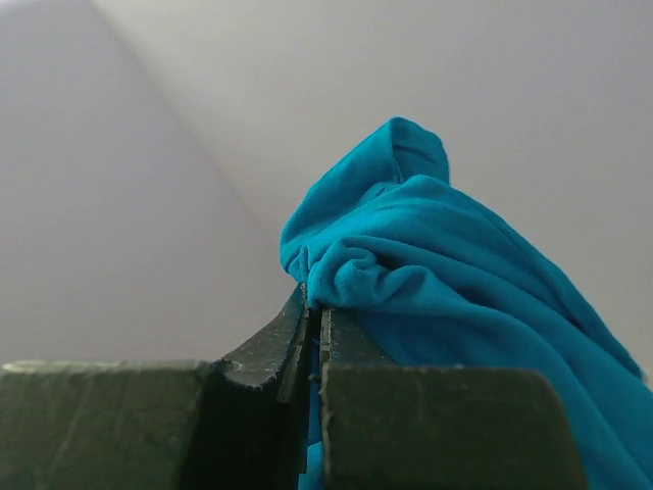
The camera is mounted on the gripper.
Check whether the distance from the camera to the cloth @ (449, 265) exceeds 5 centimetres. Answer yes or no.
Yes.
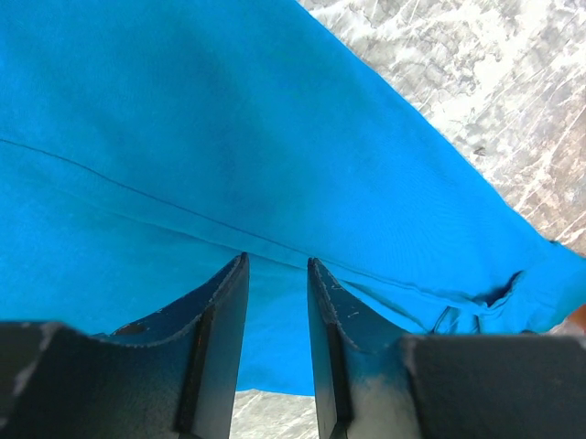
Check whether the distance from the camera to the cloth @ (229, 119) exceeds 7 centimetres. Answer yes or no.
Yes.
